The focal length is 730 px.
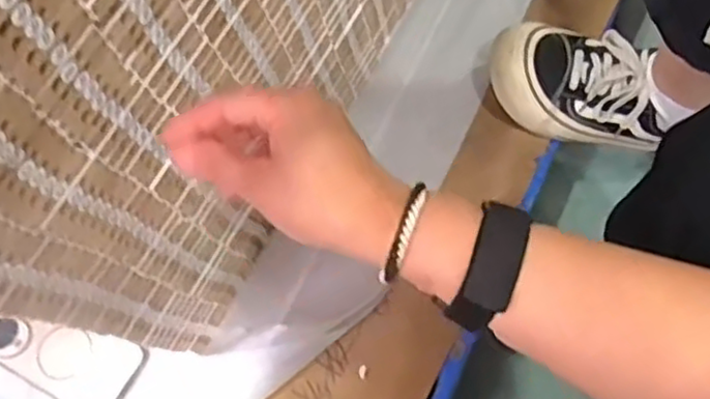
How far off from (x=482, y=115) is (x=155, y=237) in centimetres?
38.3

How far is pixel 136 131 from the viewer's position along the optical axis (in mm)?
467

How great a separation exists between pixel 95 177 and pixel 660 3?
432 millimetres

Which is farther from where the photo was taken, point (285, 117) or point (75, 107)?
point (75, 107)

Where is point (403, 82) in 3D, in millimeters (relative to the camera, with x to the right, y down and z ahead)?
(55, -131, 810)

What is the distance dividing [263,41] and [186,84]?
0.305 feet

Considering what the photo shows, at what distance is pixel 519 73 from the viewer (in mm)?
707

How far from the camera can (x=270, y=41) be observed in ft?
1.87

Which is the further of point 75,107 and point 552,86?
point 552,86

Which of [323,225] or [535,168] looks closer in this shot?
[323,225]

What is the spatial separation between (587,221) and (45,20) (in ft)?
2.30

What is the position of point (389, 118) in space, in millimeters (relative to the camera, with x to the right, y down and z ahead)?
(40, -90, 811)

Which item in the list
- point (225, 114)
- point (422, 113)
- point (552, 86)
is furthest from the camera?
point (422, 113)

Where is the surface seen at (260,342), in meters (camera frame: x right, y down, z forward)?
(-0.086, 0.132, 0.710)

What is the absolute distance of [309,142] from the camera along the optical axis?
36.2 cm

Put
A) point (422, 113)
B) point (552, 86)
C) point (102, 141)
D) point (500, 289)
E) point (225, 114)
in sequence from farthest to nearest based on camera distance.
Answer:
point (422, 113), point (552, 86), point (102, 141), point (225, 114), point (500, 289)

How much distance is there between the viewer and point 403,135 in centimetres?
80.8

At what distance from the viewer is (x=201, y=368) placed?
28.27 inches

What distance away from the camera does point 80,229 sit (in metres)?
0.47

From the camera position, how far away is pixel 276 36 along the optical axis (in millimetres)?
574

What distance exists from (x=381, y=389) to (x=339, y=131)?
1.332 feet

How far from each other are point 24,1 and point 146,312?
32.5 cm

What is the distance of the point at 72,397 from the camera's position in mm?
748
